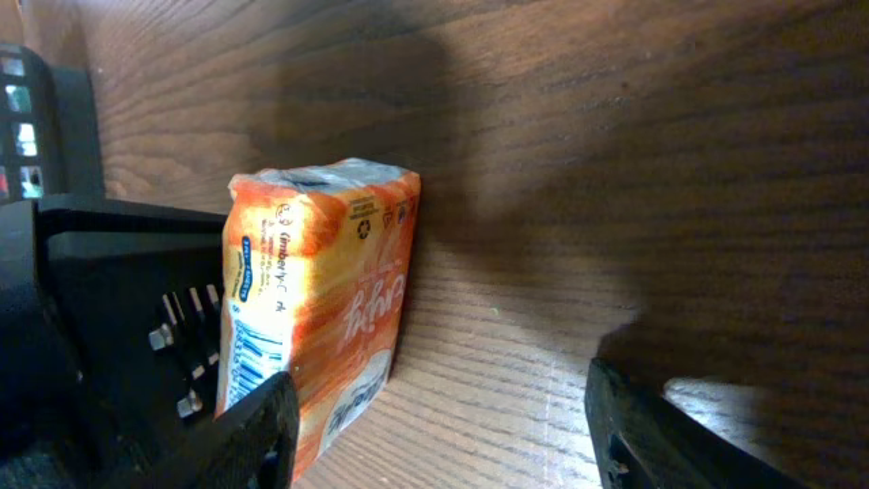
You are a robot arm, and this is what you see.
the orange-and-white packet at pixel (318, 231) offset from fingertips along pointing direction = 0.8 cm.
horizontal and vertical end effector correction for the orange-and-white packet = Left: 2.2 cm / up: 3.7 cm.
